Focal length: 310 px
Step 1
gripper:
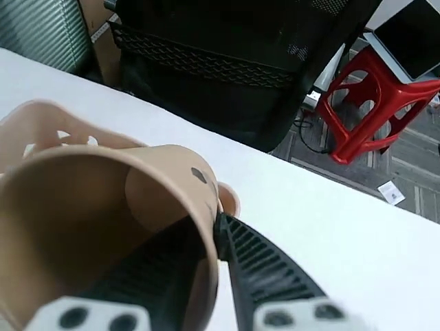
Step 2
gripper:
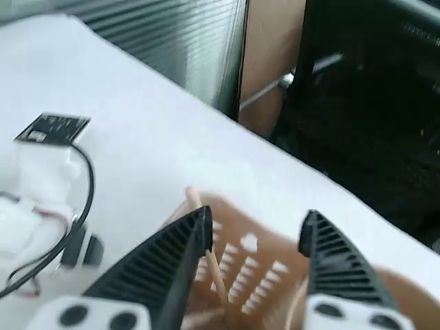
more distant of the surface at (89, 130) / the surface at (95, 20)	The surface at (95, 20)
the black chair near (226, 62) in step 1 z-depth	600mm
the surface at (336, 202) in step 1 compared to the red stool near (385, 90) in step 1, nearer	The surface at (336, 202) in step 1
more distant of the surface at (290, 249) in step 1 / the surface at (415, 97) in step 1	The surface at (415, 97) in step 1
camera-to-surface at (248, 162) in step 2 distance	428mm
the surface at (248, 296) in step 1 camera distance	85mm
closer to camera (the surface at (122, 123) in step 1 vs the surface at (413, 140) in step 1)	The surface at (122, 123) in step 1
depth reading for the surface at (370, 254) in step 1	372mm
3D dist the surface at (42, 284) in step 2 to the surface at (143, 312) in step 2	270mm
